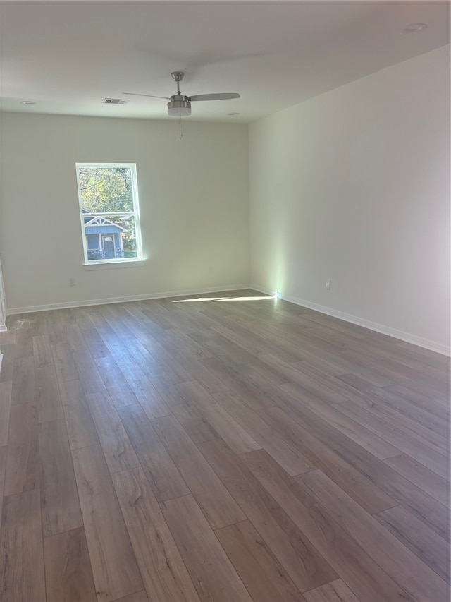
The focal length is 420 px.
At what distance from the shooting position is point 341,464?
230 centimetres

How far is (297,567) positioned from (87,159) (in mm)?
5790

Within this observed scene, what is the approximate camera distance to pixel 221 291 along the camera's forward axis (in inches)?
283

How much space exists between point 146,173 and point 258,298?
2552 millimetres

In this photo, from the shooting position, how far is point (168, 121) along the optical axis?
6395mm

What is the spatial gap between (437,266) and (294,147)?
9.14ft

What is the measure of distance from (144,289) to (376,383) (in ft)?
14.0

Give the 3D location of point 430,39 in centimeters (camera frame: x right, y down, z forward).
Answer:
(164, -209, 338)

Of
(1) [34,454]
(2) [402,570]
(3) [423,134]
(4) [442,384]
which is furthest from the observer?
(3) [423,134]

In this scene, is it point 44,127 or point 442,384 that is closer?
point 442,384

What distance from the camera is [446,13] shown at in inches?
114

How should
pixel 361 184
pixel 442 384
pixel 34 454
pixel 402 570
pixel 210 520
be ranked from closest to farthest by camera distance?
1. pixel 402 570
2. pixel 210 520
3. pixel 34 454
4. pixel 442 384
5. pixel 361 184

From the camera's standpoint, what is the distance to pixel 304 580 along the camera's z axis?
1607mm

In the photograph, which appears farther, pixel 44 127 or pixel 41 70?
pixel 44 127

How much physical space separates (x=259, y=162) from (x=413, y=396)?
4722 millimetres

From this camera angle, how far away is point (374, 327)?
4730 millimetres

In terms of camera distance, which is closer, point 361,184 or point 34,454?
point 34,454

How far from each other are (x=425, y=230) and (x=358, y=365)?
4.72 feet

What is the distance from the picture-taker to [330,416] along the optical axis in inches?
111

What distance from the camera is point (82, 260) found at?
245 inches

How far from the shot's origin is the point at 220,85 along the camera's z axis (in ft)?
14.8

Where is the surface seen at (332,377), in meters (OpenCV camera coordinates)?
(0.88, 0.63, 3.48)

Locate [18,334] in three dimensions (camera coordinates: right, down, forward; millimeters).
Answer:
(-2411, 394, 4930)
